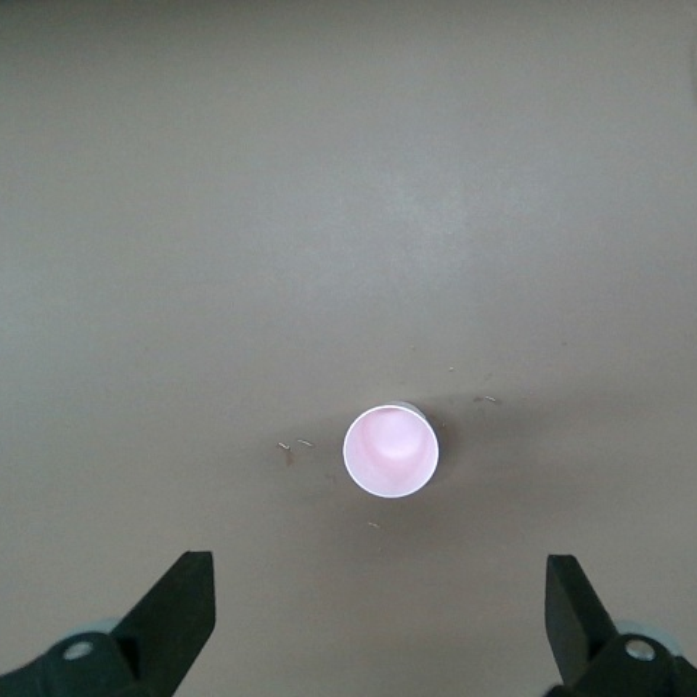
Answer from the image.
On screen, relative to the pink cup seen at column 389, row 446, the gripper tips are lower.
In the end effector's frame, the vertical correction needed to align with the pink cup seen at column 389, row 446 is 5.5 cm down.
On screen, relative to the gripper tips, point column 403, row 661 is lower.
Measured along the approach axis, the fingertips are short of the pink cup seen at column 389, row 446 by 36.0 cm.
